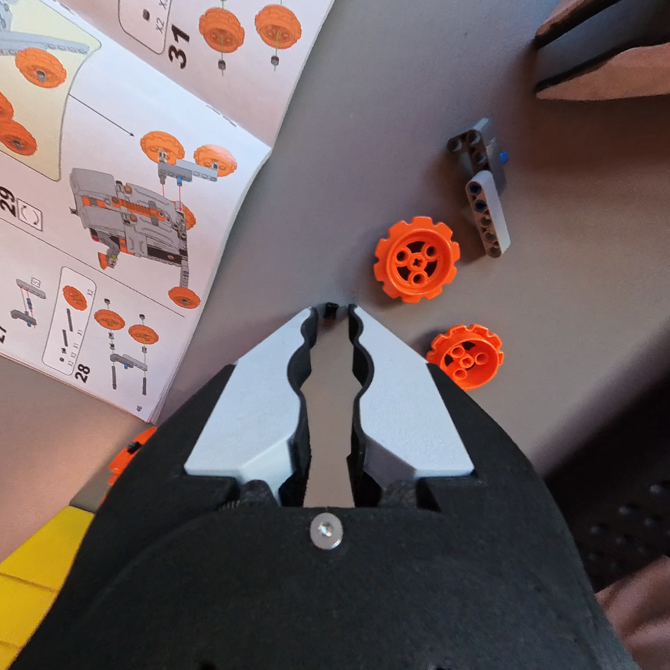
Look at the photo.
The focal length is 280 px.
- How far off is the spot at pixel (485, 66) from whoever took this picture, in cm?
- 11.3 centimeters
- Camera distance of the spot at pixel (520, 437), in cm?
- 18.3 centimeters
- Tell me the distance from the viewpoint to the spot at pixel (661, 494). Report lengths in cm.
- 16.7 centimeters
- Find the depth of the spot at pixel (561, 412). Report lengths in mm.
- 174 millimeters
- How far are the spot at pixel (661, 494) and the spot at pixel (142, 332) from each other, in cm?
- 32.0 centimeters
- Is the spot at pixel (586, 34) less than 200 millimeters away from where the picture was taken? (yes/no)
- yes
